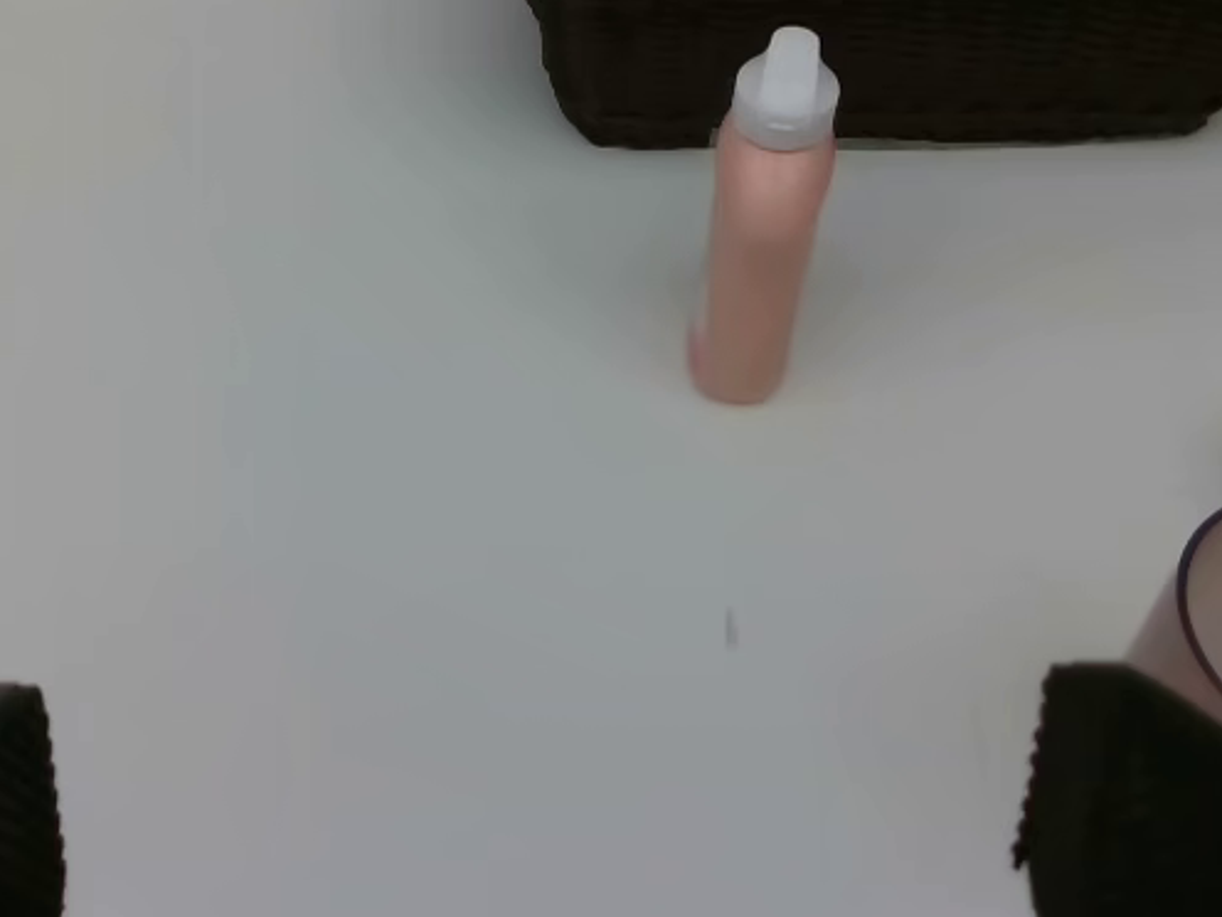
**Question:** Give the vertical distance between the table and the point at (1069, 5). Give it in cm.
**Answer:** Its height is 7.2 cm.

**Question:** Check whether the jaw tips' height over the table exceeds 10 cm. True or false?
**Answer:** True

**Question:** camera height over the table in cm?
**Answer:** It's 36.3 cm up.

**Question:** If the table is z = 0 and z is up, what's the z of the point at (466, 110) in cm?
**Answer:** Its height is 0.0 cm.

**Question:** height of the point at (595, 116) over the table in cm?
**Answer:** It's 1.6 cm up.

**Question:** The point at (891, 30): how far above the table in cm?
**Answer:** Its height is 6.1 cm.

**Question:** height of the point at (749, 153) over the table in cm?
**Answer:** It's 9.6 cm up.

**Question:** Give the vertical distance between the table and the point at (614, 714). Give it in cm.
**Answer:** It's 0.0 cm up.

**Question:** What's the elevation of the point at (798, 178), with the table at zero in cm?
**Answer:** It's 9.3 cm up.

